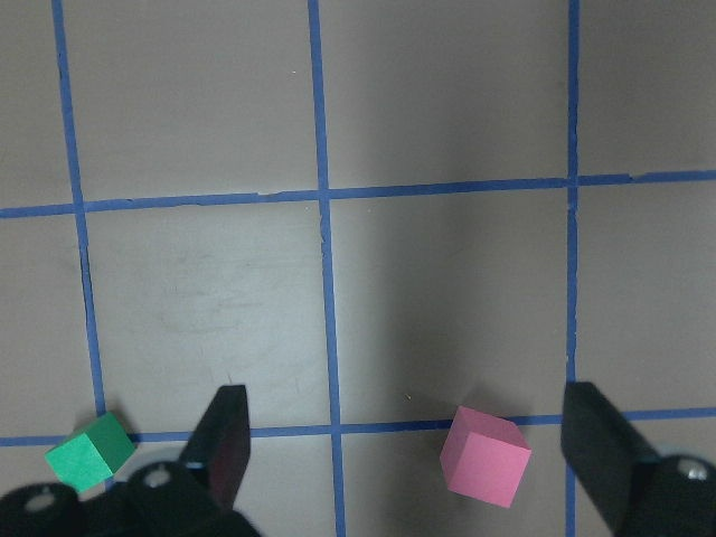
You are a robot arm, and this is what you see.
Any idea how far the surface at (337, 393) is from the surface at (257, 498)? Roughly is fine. Around 14 centimeters.
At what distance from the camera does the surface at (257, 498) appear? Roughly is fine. About 54 centimeters.
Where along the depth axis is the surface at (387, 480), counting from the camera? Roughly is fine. Roughly 54 centimeters.
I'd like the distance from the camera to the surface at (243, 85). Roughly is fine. It's 49 centimeters away.
